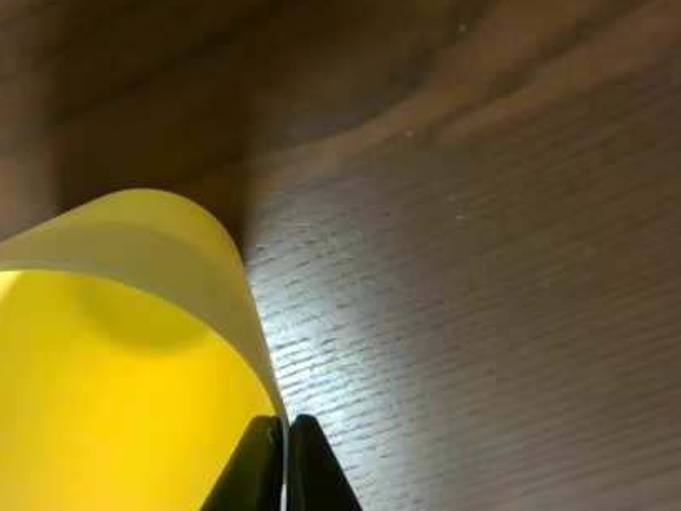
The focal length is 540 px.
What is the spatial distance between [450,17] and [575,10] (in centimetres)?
3.3

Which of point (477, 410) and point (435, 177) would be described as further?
point (477, 410)

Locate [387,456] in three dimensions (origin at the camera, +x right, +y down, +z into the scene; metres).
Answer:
(0.016, 0.074, 0.199)

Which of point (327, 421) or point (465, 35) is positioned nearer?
point (465, 35)

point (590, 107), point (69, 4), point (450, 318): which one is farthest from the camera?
point (450, 318)

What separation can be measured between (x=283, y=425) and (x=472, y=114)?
4.23 inches

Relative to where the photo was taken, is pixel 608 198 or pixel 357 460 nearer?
pixel 608 198

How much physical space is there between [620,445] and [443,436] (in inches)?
2.56

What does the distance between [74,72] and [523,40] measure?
0.403 ft

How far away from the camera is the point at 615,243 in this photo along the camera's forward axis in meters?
0.177

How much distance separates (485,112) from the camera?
6.22 inches

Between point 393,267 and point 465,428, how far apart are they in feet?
0.227

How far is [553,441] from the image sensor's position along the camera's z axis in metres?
0.203

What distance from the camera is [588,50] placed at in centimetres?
15.5

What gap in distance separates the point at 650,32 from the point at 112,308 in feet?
0.556

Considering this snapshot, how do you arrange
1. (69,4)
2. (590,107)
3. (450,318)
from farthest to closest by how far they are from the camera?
1. (450,318)
2. (590,107)
3. (69,4)

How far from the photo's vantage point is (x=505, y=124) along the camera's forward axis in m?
0.160

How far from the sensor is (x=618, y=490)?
8.46 inches

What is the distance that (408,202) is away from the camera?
0.165 metres

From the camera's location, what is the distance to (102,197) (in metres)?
0.151

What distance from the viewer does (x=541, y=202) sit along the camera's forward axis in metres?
0.169

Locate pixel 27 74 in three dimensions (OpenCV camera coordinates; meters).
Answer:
(-0.086, -0.050, 0.140)

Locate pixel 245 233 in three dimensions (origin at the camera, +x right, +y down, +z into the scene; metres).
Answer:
(-0.029, -0.007, 0.163)
